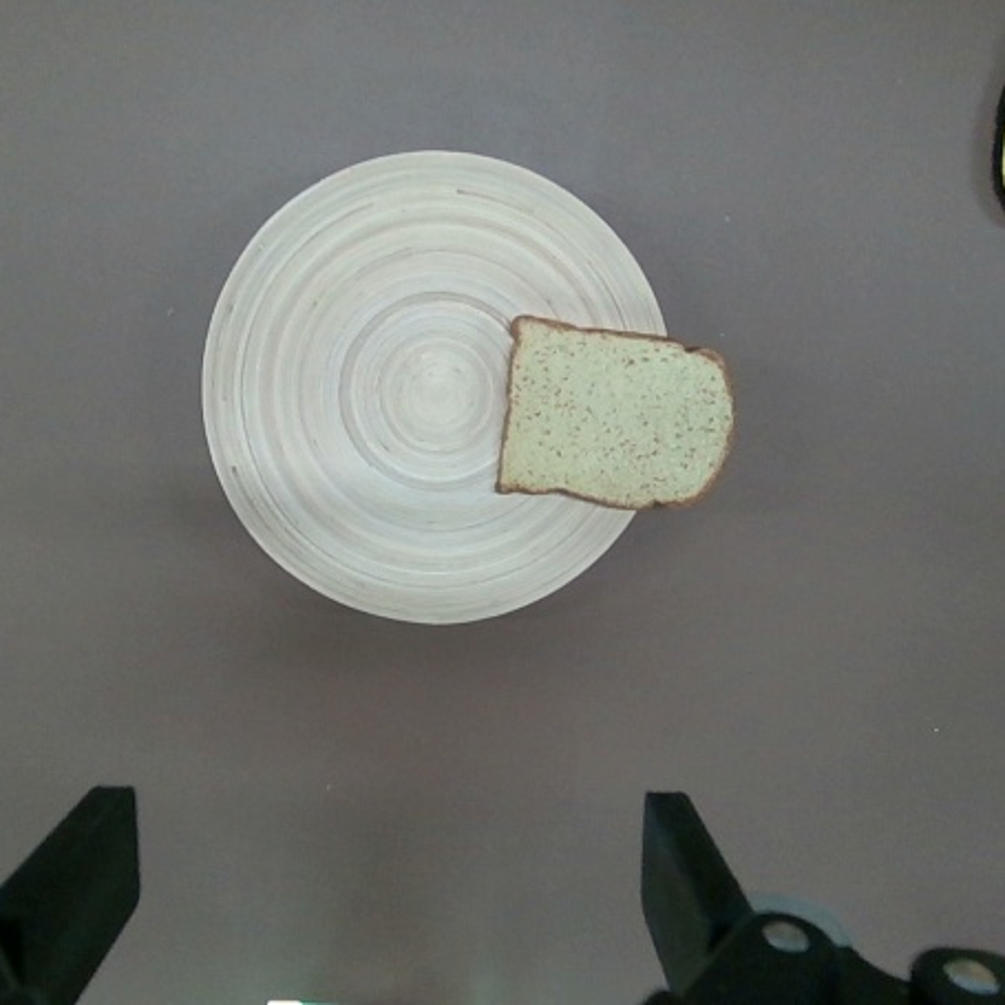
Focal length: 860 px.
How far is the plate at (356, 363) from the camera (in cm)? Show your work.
True size ~ 29.6 cm
Edges: (385, 614), (467, 156)
Size in pixels = sqrt((467 - 385)**2 + (614 - 156)**2) = 465 px
Distance = focal length * true size / size in pixels = 860 * 29.6 / 465 = 54.7 cm
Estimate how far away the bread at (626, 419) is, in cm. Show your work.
True size ~ 13.8 cm
Edges: (509, 403), (730, 434)
Size in pixels = sqrt((730 - 509)**2 + (434 - 403)**2) = 223 px
Distance = focal length * true size / size in pixels = 860 * 13.8 / 223 = 53.2 cm
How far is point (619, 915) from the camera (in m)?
0.664
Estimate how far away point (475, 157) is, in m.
0.515
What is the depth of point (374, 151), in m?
0.549
